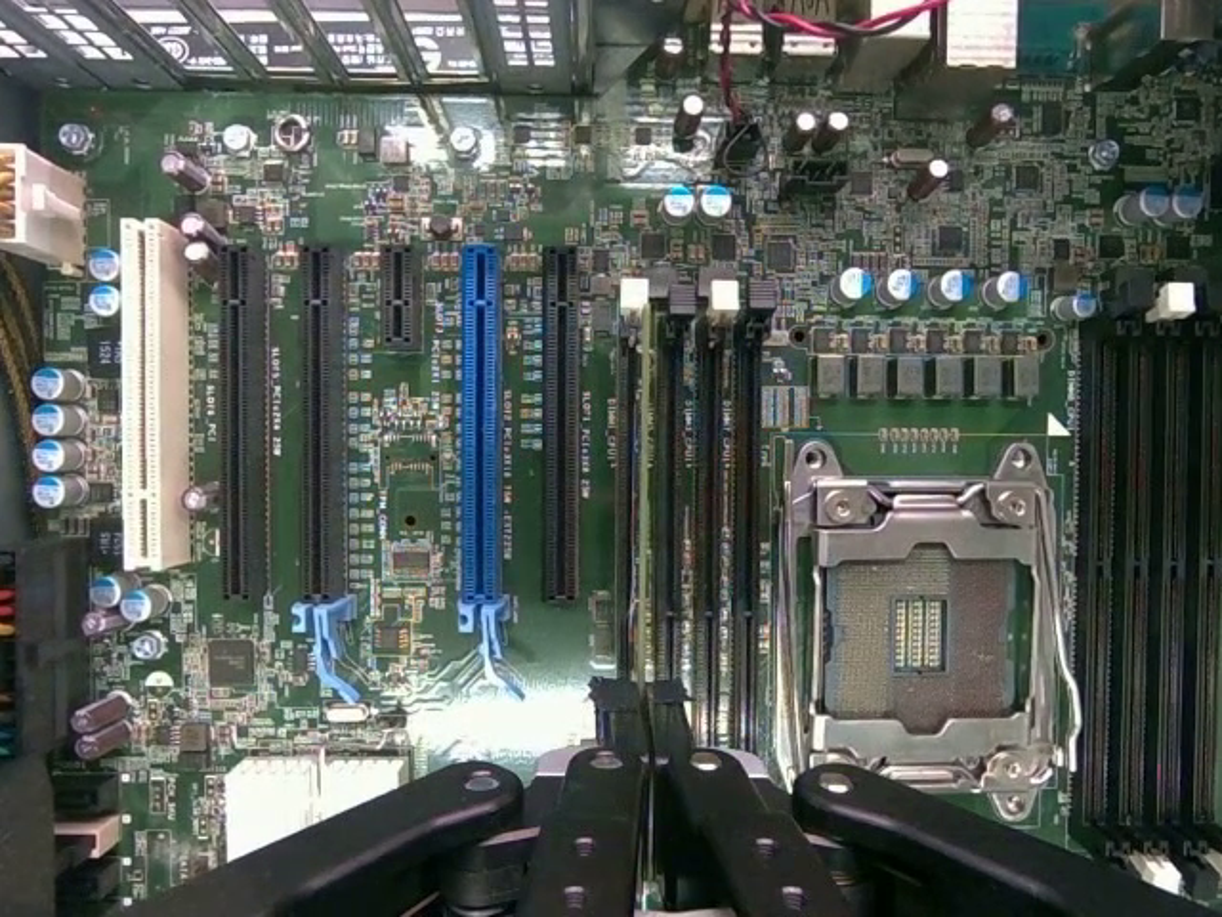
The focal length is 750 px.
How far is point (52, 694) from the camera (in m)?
0.182
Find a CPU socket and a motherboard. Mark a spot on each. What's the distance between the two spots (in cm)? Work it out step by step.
CPU socket: at (923, 650), depth ~ 20.0 cm
Motherboard: at (464, 409), depth ~ 19.4 cm
Difference across the image ~ 13.7 cm
Depth difference = 20.0 - 19.4 = 0.6 cm
Distance = sqrt(difference across the image**2 + depth difference**2) = sqrt(13.7**2 + 0.6**2) = 13.7 cm
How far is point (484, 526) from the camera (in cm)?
19.6
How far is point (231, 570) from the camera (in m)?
0.194
